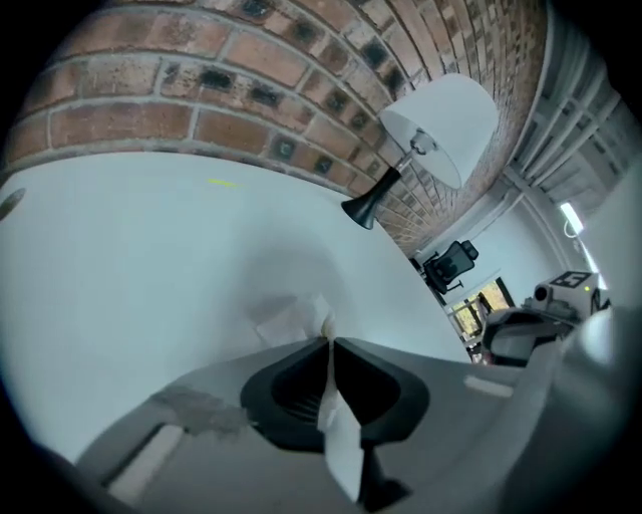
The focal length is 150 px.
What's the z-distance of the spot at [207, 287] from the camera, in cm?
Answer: 8.6 cm.
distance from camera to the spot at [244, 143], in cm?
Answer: 19.0 cm.
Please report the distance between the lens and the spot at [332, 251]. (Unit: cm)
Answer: 19.3 cm.
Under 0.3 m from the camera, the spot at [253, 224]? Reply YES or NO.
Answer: YES.
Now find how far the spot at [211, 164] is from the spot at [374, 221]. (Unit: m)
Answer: 0.393 m.
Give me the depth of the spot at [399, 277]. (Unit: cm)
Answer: 26.7 cm.
